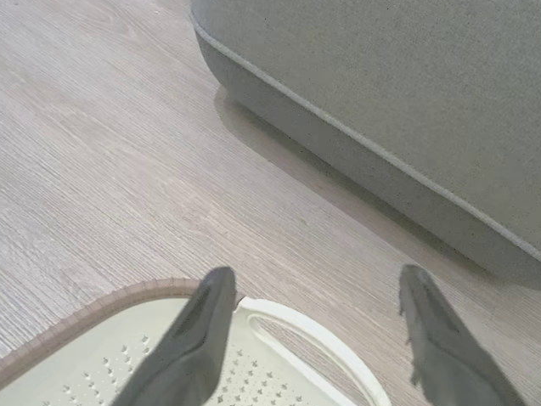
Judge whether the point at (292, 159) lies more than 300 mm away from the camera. yep
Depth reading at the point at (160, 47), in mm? 687
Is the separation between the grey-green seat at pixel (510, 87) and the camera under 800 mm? yep
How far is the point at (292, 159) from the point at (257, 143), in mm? 53
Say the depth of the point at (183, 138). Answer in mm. 570
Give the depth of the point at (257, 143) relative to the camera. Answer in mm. 592
